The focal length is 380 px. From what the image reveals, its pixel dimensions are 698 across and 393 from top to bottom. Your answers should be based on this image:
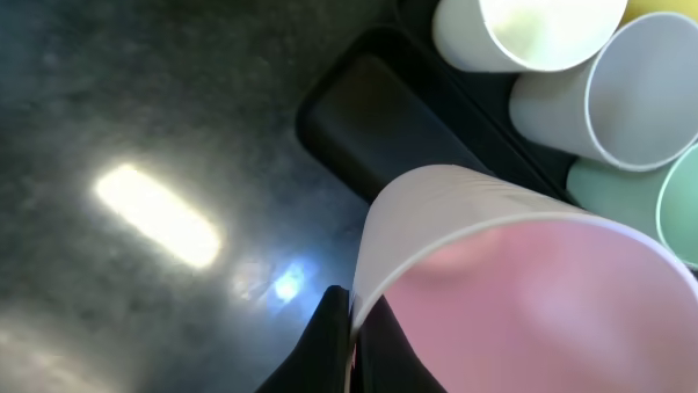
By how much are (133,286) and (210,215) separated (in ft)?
0.23

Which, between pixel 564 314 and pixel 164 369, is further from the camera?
pixel 164 369

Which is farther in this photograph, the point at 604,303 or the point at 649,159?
the point at 649,159

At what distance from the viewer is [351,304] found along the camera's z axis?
0.09 m

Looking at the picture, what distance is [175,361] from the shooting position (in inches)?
9.97

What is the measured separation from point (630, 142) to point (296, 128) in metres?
0.21

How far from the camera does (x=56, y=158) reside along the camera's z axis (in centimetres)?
22.0

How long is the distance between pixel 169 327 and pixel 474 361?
0.20 m

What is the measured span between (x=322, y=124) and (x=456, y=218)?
180 mm

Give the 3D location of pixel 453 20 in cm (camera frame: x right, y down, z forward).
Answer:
(5.9, -9.9, 21.3)

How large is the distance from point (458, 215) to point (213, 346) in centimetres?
23.0

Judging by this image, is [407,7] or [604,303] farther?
[407,7]

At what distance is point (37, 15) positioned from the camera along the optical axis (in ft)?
0.68

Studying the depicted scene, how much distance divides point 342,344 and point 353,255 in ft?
0.67

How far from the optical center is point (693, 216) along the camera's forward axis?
0.838 ft

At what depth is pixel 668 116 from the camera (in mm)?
227

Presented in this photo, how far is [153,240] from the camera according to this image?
24.0 centimetres

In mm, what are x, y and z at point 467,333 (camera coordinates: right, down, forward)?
(43, 50, 139)

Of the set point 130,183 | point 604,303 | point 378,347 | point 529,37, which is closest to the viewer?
point 378,347

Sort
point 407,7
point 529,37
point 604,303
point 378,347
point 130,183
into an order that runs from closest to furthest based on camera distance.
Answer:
point 378,347
point 604,303
point 529,37
point 130,183
point 407,7

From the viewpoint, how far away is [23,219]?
220mm

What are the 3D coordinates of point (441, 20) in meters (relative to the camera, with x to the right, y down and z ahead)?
(0.056, -0.108, 0.231)

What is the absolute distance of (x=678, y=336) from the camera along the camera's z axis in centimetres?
9.3
